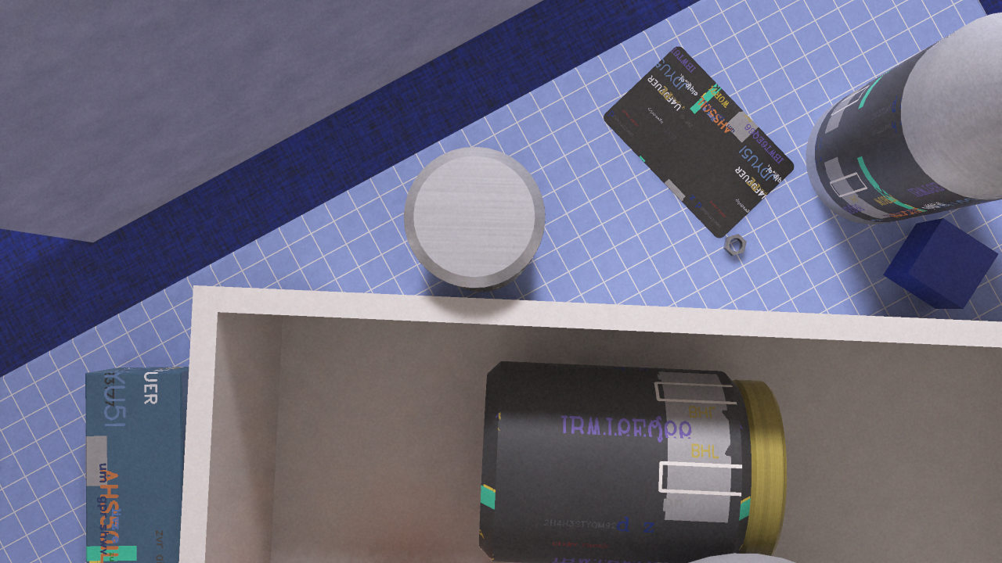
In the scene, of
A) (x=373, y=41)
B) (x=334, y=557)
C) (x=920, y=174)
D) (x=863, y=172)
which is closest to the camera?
(x=920, y=174)

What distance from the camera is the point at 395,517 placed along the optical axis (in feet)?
1.653

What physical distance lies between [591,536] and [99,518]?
0.744 feet

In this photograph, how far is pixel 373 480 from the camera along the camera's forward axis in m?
0.504

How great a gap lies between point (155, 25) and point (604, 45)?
2.324 feet

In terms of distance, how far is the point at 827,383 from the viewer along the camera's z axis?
50.5cm

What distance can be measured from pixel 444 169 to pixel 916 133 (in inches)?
6.95

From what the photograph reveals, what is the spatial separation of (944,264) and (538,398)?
0.207m

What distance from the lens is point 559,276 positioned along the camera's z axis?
509mm

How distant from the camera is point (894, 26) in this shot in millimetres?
512

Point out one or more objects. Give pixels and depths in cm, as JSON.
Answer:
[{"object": "jar", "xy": [628, 464], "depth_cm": 41.6}, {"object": "can", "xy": [474, 218], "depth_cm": 37.6}]

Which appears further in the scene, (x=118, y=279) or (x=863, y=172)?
(x=118, y=279)

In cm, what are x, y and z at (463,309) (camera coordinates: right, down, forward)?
(-1.4, 1.1, 38.9)

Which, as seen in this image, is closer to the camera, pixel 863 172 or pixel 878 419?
pixel 863 172

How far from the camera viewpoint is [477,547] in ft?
1.652

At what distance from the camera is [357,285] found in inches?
20.05

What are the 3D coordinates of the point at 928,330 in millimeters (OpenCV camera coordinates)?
(164, 19, 389)

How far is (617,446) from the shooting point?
16.47 inches
